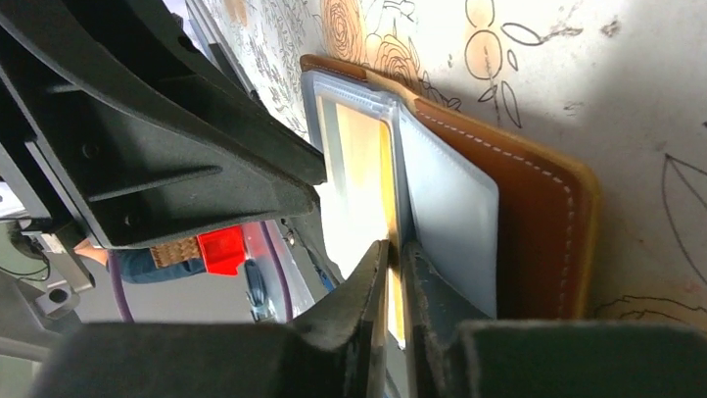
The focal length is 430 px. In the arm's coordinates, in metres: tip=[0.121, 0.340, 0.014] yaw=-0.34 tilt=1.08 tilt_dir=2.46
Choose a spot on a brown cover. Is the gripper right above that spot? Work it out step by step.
Brown cover: at (548, 188)
Spot straight below the gripper: (416, 240)
Offset right in the image ≈ 0.056 m
Offset up in the image ≈ 0.054 m
Image right, in the arm's axes = (cos(yaw), sin(yaw)) = (cos(-0.34), sin(-0.34)) = (0.943, -0.333)
Image up, in the arm's axes = (-sin(yaw), cos(yaw)) = (0.333, 0.943)
Move = offset right × image right + offset up × image up = 0.056 × (0.943, -0.333) + 0.054 × (0.333, 0.943) = (0.071, 0.032) m
Target = tip + move = (0.121, 0.340) + (0.071, 0.032) = (0.192, 0.372) m
Length of the move = √(0.071² + 0.032²) = 0.078 m
Lined up (within 0.02 m)? 0.078 ≥ 0.02, so no
